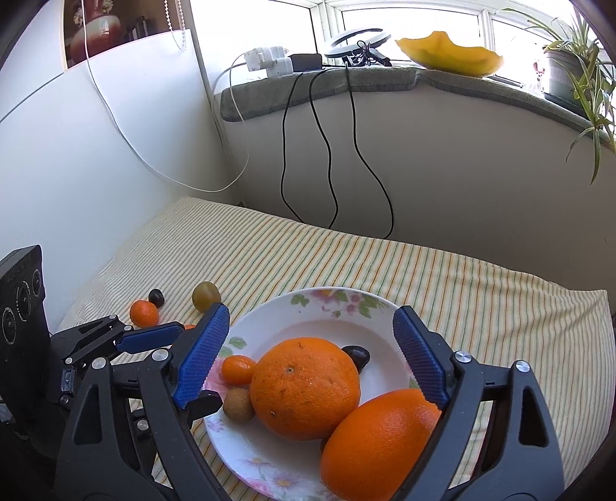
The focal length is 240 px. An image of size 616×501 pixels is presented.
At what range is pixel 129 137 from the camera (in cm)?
32.8

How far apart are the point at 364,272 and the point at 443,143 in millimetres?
234

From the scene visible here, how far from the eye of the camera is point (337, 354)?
0.133m

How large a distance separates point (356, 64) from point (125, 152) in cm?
48.9

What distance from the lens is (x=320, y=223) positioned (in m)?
0.515

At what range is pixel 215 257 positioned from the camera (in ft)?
0.983

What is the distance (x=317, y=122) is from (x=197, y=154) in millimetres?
308

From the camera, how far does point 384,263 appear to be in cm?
25.1

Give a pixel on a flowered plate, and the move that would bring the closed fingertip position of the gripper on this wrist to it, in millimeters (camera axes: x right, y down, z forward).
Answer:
(379,339), offset (54, 41, 42)

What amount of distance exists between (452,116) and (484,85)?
76 millimetres

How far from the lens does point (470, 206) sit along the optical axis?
1.075 feet

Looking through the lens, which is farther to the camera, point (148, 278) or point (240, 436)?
point (148, 278)

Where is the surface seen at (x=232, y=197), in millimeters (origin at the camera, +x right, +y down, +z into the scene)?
(-212, -124, 618)

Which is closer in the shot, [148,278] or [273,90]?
[148,278]

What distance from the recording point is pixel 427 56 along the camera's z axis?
0.748 ft

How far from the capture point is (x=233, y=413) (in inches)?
4.89

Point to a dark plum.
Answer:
(356, 357)

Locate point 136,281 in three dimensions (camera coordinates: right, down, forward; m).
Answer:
(-0.268, 0.061, 0.291)

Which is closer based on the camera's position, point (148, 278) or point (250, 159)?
point (148, 278)
